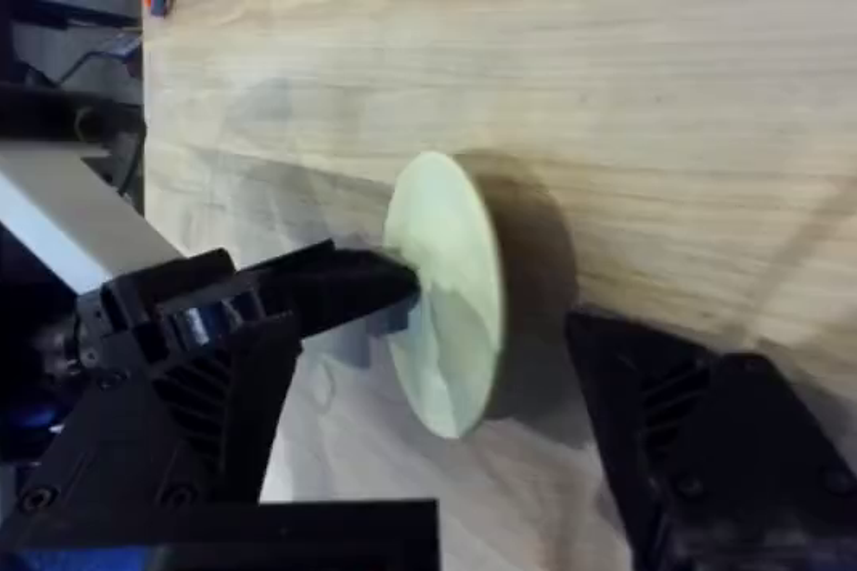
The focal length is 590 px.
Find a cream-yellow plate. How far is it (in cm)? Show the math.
Location: (440, 231)
Edge pixels: (437, 153), (455, 437)
Span in the image = sqrt((455 - 437)^2 + (437 - 153)^2) = 285 px
Actual span: about 10.8 cm
Distance = focal length * actual span / span in the image = 590 * 10.8 / 285 = 22.4 cm
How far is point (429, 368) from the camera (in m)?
0.247
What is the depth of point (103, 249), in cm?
26.1
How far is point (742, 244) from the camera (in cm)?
16.6
